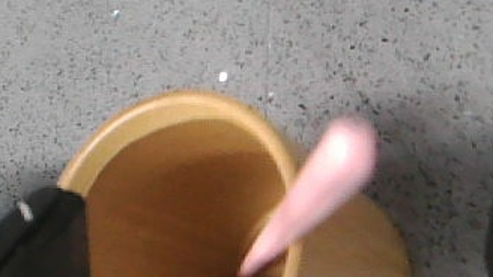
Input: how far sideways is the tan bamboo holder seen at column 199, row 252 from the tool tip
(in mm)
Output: 31 millimeters left.
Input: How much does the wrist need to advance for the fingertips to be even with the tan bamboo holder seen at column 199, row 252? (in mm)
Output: About 136 millimeters.
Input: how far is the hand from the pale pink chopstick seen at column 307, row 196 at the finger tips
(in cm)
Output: About 2.0 centimeters.
